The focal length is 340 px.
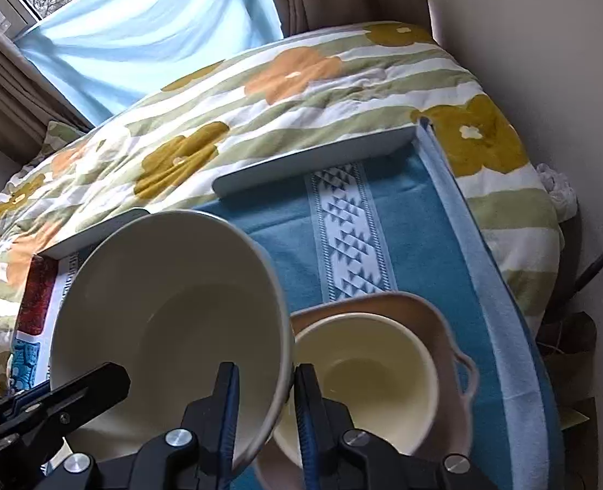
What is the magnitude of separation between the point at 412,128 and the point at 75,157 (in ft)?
4.133

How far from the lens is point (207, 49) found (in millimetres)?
1271

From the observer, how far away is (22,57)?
95.7cm

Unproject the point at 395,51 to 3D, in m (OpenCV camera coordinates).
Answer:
(0.285, -0.572, 0.837)

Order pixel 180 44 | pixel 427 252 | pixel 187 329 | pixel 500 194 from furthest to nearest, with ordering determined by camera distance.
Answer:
pixel 180 44 > pixel 500 194 > pixel 427 252 > pixel 187 329

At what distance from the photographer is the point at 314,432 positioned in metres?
0.075

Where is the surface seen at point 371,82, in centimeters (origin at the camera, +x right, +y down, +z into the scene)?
(19.2, -43.1, 79.7)

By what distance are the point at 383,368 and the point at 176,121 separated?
0.976 metres

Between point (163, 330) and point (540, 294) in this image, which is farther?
point (540, 294)

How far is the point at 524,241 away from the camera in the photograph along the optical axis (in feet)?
1.504

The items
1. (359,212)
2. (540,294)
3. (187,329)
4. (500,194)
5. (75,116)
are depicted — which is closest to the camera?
(187,329)

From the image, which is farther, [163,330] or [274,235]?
[274,235]

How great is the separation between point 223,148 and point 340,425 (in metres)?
0.787

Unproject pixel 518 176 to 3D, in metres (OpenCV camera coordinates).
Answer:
(0.391, -0.135, 0.503)

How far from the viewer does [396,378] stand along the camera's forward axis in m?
0.215

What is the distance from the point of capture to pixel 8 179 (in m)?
1.203

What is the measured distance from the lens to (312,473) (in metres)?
0.065

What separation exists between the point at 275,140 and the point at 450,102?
16.55 inches

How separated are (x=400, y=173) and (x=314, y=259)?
142 mm

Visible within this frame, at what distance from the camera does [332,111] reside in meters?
0.764

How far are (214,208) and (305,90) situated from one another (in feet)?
1.870

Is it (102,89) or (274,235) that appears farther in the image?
(102,89)

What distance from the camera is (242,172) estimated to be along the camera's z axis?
395 mm
